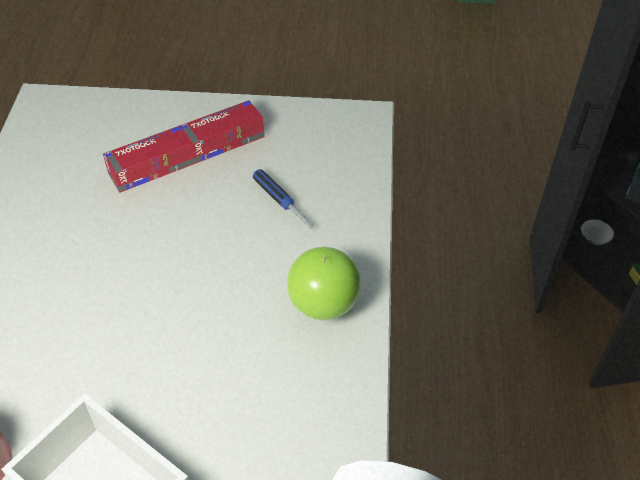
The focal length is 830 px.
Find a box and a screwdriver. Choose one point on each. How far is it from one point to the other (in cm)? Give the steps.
Box: pixel (184, 145), depth ≈ 107.4 cm
Screwdriver: pixel (278, 194), depth ≈ 104.8 cm
Gap across the image ≈ 13.8 cm
Depth gap = 107.4 − 104.8 = 2.6 cm
Distance = √(gap across the image² + depth gap²) = √(13.8² + 2.6²) = 14.0 cm
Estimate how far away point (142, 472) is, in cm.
82.3
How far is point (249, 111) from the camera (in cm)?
111.8
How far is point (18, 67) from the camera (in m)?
2.688
